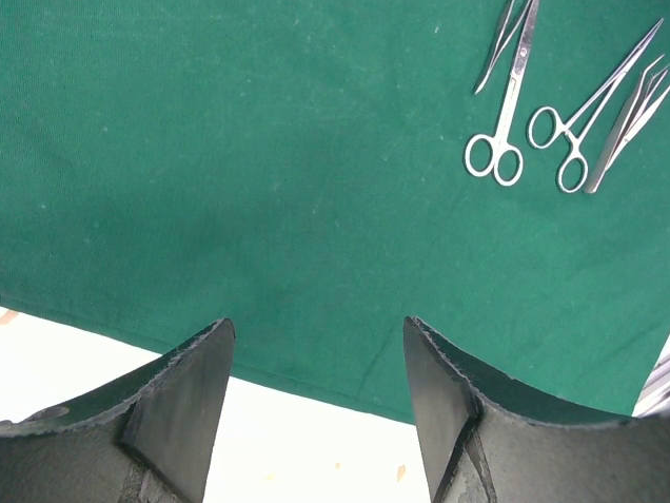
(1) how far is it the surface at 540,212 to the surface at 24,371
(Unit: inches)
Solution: Approx. 13.6 inches
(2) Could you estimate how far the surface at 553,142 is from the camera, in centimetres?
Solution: Approx. 30.3 centimetres
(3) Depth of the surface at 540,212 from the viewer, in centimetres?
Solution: Approx. 31.2 centimetres
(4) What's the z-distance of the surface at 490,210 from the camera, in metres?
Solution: Approx. 0.294 metres
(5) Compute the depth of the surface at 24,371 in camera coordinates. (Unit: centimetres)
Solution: Approx. 21.0 centimetres
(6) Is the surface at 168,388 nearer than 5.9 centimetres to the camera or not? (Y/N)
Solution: N
